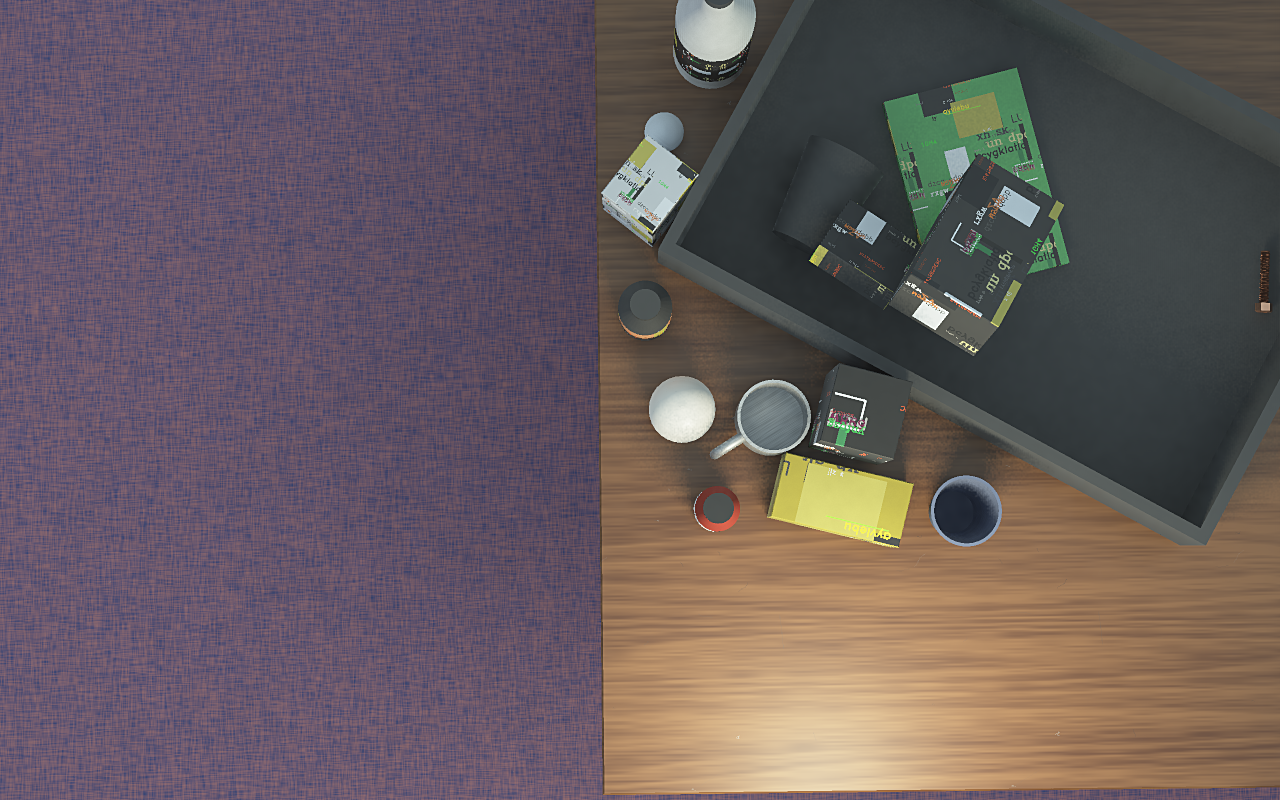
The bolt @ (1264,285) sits 259 cm from the camera.
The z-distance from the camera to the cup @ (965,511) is 258 cm.
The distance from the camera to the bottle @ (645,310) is 248 cm.
